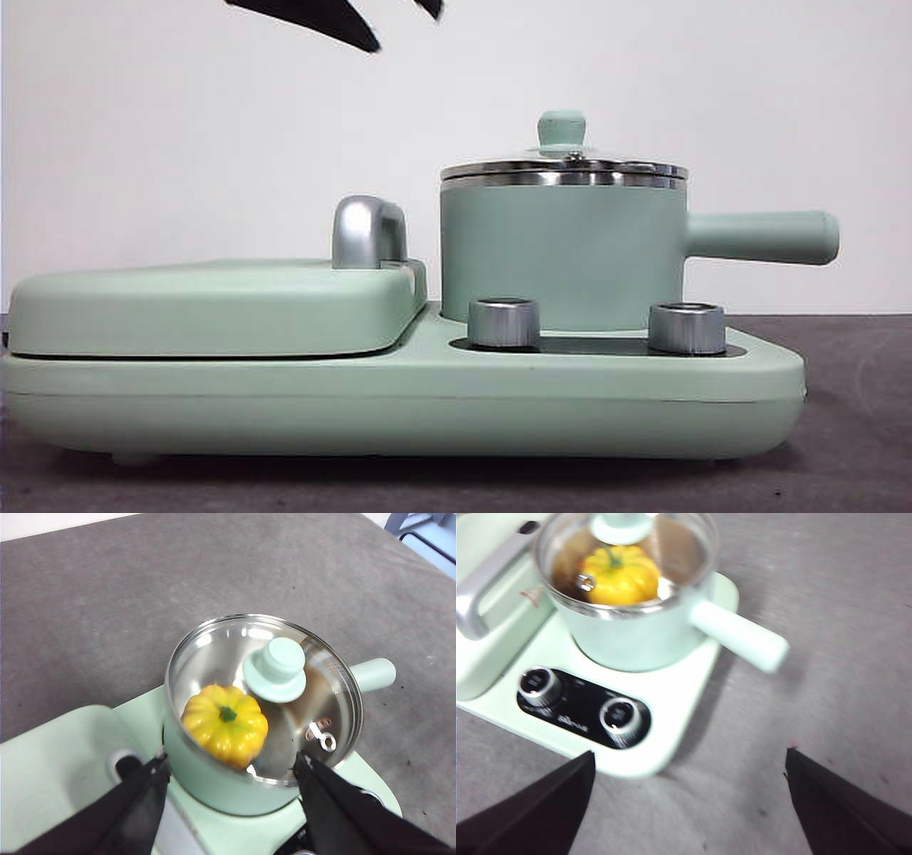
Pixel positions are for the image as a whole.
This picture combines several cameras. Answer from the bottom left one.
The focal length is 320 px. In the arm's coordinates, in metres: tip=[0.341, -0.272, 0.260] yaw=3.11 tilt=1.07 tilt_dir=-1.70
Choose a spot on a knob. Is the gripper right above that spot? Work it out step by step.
Knob: at (276, 669)
Going straight down, the gripper lands at: (205, 847)
Offset right in the picture ≈ 0.037 m
Offset up in the picture ≈ 0.095 m
Picture right, in the arm's axes = (cos(yaw), sin(yaw)) = (cos(3.11), sin(3.11)) = (-1.000, 0.032)
Picture up, in the arm's axes = (-sin(yaw), cos(yaw)) = (-0.032, -1.000)
Move = offset right × picture right + offset up × picture up = 0.037 × (-1.000, 0.032) + 0.095 × (-0.032, -1.000) = (-0.040, -0.094) m
Goal = tip + move = (0.341, -0.272) + (-0.040, -0.094) = (0.301, -0.366) m
Length of the move = √((-0.040)² + (-0.094)²) = 0.102 m
Lined up (within 0.02 m)? 0.102 ≥ 0.02, so no
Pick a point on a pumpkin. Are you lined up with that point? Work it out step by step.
Pumpkin: at (226, 725)
Going straight down, the gripper lands at: (205, 847)
Offset right in the picture ≈ 0.013 m
Offset up in the picture ≈ 0.094 m
Picture right, in the arm's axes = (cos(yaw), sin(yaw)) = (cos(3.11), sin(3.11)) = (-1.000, 0.032)
Picture up, in the arm's axes = (-sin(yaw), cos(yaw)) = (-0.032, -1.000)
Move = offset right × picture right + offset up × picture up = 0.013 × (-1.000, 0.032) + 0.094 × (-0.032, -1.000) = (-0.016, -0.094) m
Goal = tip + move = (0.341, -0.272) + (-0.016, -0.094) = (0.325, -0.366) m
Length of the move = √((-0.016)² + (-0.094)²) = 0.095 m
Lined up (within 0.02 m)? 0.095 ≥ 0.02, so no
